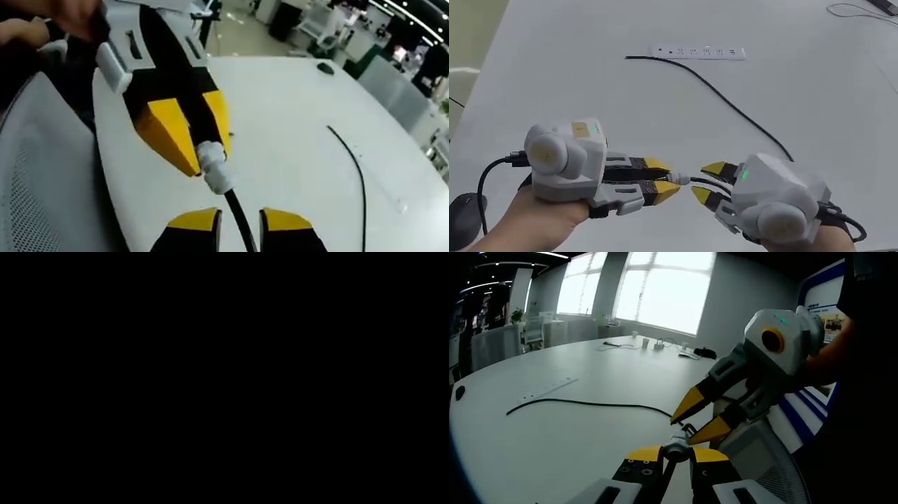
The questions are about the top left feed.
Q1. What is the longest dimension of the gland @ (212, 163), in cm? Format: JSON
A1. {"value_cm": 3.3}

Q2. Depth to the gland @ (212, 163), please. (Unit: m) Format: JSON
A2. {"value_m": 0.115}

